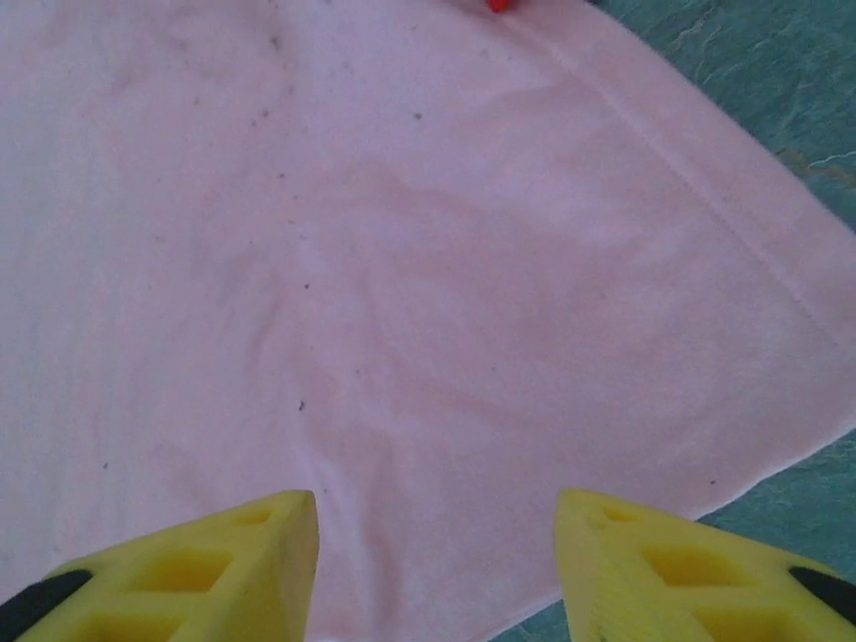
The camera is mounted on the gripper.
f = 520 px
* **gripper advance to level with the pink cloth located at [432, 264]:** 11 centimetres
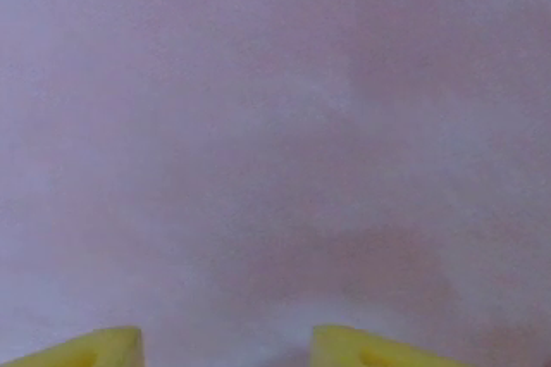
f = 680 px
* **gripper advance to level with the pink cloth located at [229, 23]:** 3 centimetres
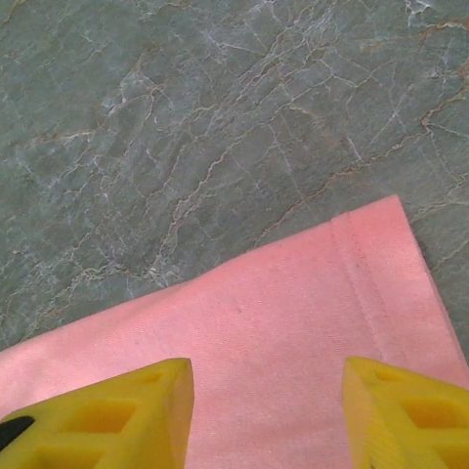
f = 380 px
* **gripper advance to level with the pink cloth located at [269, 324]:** 4 centimetres
